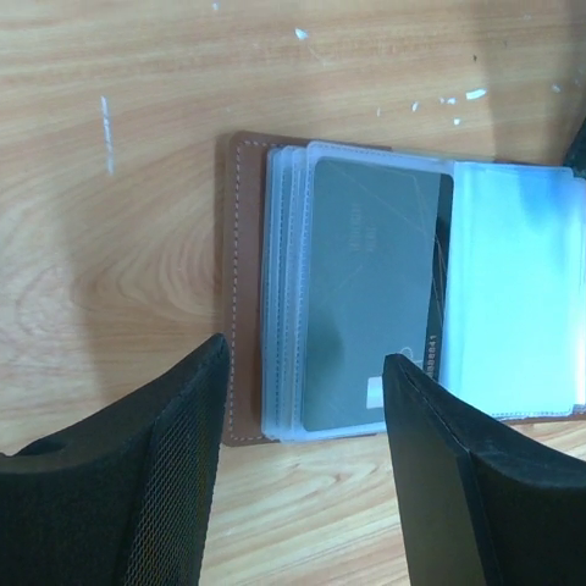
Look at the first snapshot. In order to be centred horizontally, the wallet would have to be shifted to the left.
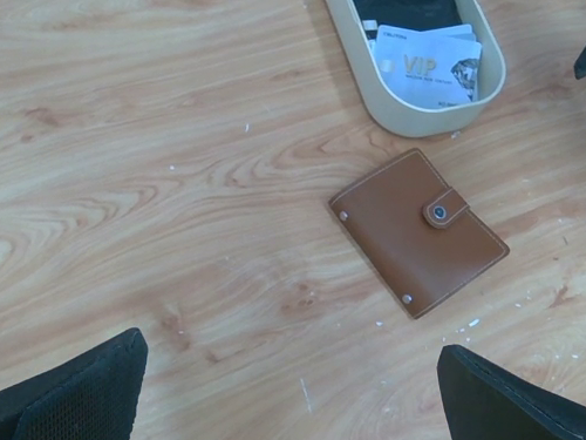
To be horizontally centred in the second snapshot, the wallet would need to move left.
